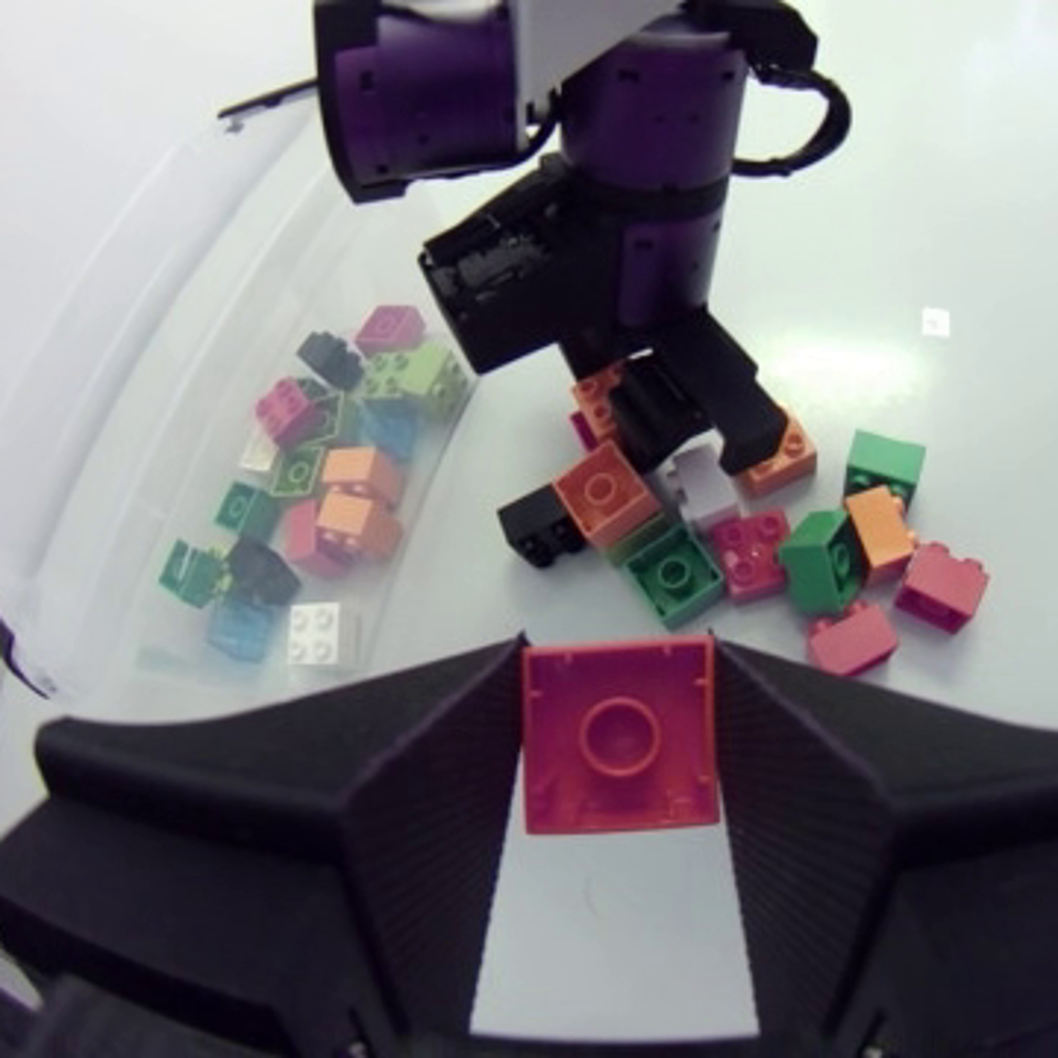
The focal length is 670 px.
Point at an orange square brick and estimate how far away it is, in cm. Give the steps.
Pixel: (606, 498)
Edge pixels: (578, 465), (632, 531)
Span in the image = sqrt((632 - 578)^2 + (531 - 465)^2) = 85 px
True span: about 3.7 cm
Distance from the camera = focal length * true span / span in the image = 670 * 3.7 / 85 = 29.2 cm
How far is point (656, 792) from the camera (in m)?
0.097
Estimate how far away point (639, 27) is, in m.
0.140
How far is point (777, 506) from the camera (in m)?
0.298
